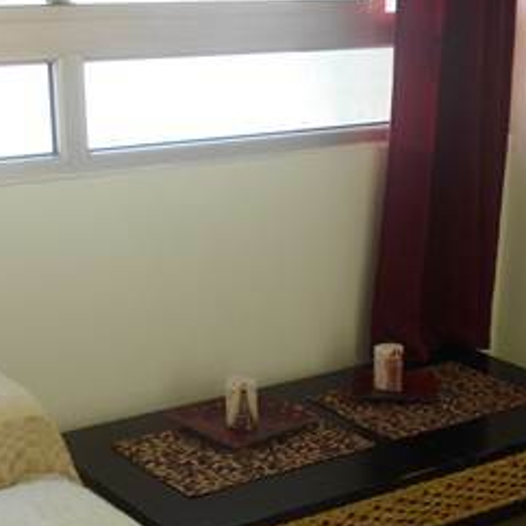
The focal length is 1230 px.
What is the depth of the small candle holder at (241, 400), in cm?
273.5
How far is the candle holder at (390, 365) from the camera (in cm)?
299.6
